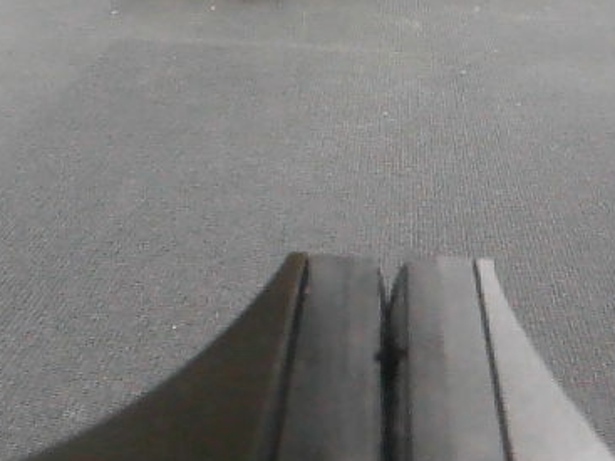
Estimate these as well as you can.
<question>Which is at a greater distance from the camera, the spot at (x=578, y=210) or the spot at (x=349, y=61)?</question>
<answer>the spot at (x=349, y=61)</answer>
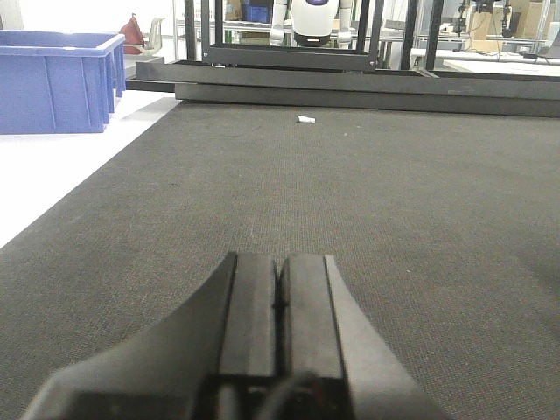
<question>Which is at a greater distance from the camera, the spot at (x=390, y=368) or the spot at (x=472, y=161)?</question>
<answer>the spot at (x=472, y=161)</answer>
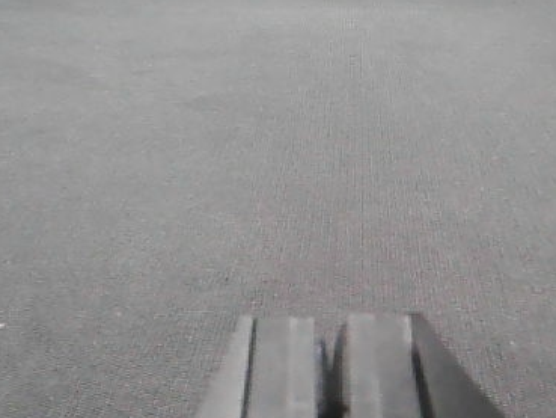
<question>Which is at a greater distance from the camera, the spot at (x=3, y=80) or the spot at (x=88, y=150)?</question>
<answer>the spot at (x=3, y=80)</answer>
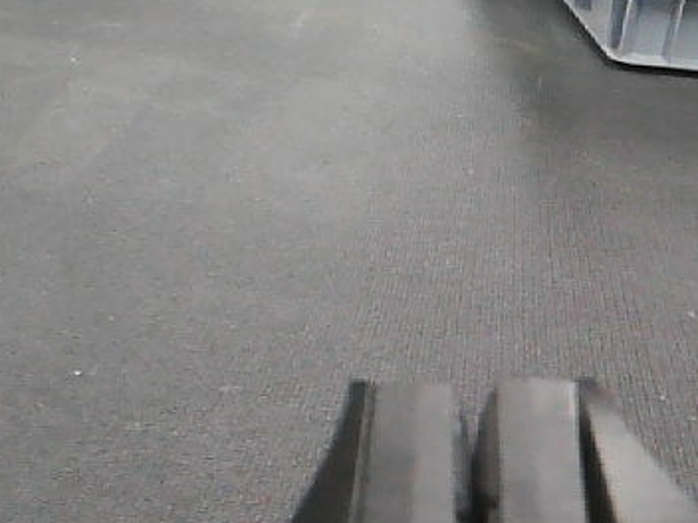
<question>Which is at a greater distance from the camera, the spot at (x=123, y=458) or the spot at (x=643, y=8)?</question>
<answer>the spot at (x=643, y=8)</answer>
